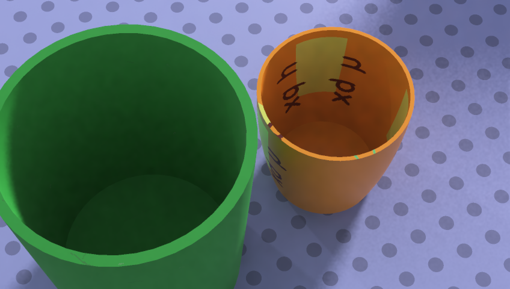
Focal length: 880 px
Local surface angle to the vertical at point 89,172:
3 degrees
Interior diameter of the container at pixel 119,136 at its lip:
68 millimeters
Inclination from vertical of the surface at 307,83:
7 degrees
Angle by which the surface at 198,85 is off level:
87 degrees
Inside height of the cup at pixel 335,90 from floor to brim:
51 millimeters
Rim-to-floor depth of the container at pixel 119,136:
80 millimeters
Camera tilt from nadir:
29 degrees
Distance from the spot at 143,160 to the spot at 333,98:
73 millimeters
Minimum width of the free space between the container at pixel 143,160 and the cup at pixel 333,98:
11 millimeters
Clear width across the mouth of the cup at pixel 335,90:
48 millimeters
